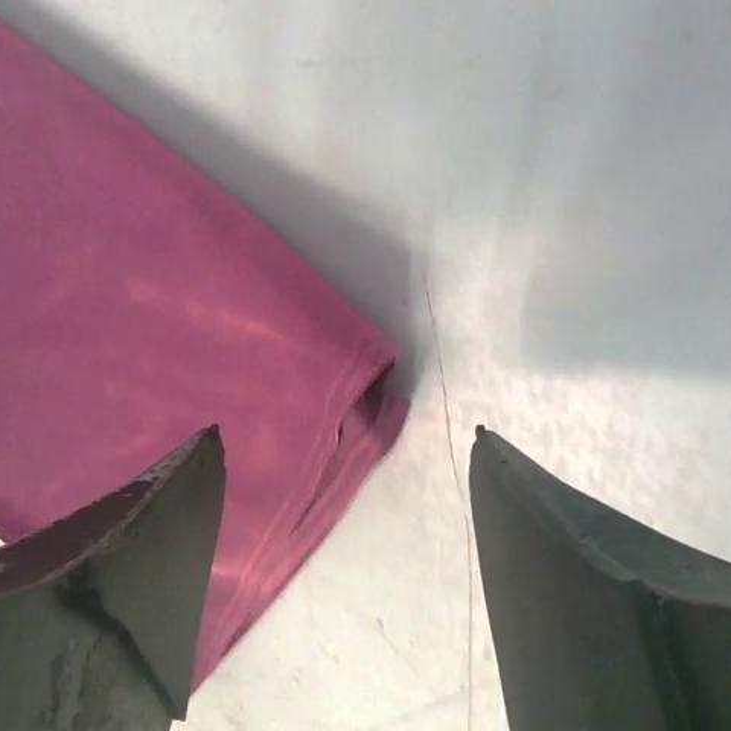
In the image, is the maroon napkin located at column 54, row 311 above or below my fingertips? above
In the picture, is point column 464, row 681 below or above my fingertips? below
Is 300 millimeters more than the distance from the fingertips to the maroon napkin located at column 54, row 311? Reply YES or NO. YES
